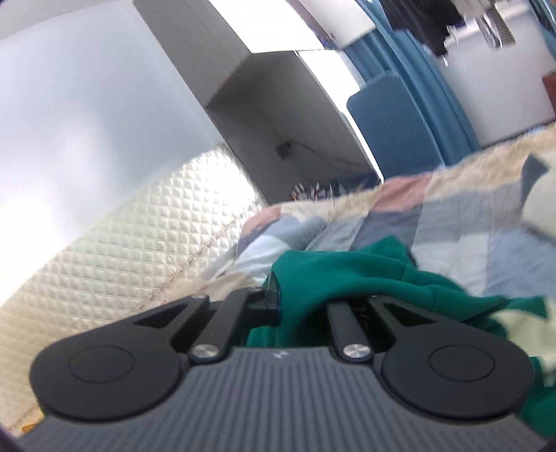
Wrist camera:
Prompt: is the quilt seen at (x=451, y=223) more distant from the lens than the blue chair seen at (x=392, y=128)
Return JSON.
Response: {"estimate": false}

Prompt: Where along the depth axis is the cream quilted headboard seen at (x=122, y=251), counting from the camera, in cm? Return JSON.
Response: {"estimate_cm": 84.5}

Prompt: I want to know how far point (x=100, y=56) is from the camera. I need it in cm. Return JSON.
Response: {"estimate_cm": 103.1}

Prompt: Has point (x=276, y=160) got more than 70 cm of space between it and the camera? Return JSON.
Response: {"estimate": true}

